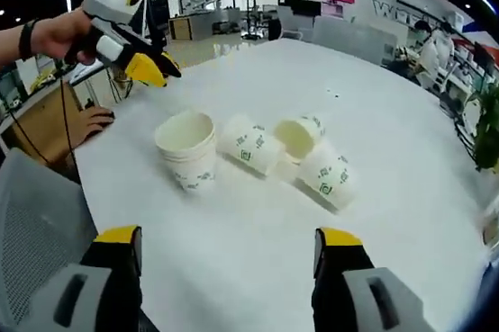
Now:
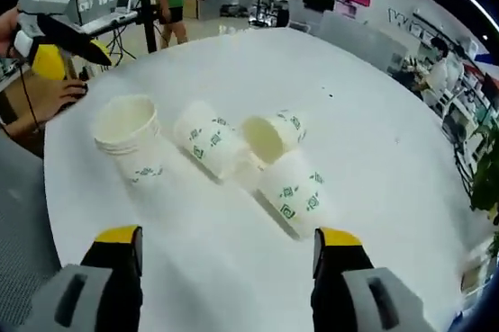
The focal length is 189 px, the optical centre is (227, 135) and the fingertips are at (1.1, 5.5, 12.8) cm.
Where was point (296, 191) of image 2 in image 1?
[330, 170]
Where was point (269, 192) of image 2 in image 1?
[308, 177]
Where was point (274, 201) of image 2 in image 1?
[313, 183]
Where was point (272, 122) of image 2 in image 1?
[301, 123]
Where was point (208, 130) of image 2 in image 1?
[252, 135]
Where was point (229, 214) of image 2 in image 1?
[277, 202]
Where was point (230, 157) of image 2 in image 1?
[273, 156]
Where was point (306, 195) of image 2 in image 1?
[338, 172]
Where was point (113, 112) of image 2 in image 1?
[176, 125]
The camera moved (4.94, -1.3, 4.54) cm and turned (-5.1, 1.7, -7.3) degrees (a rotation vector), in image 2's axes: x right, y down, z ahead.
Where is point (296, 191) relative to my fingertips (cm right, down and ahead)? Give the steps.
Match in image 1: (330, 170)
Lens distortion: too large to triangulate
Depth: about 16.7 cm
Right of the camera: about 6.7 cm
Down from the camera: about 5.4 cm
Offset = (right, down, depth) - fingertips = (6.7, 5.4, 16.7) - (1.1, 5.5, 12.8) = (5.6, -0.1, 3.9) cm
Would the fingertips close on that exact spot? no
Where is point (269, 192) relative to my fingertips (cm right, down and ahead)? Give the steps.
Match in image 1: (308, 177)
Lens distortion: too large to triangulate
Depth: about 18.5 cm
Right of the camera: about 4.4 cm
Down from the camera: about 5.8 cm
Offset = (right, down, depth) - fingertips = (4.4, 5.8, 18.5) - (1.1, 5.5, 12.8) = (3.3, 0.3, 5.7) cm
Would the fingertips close on that exact spot? no
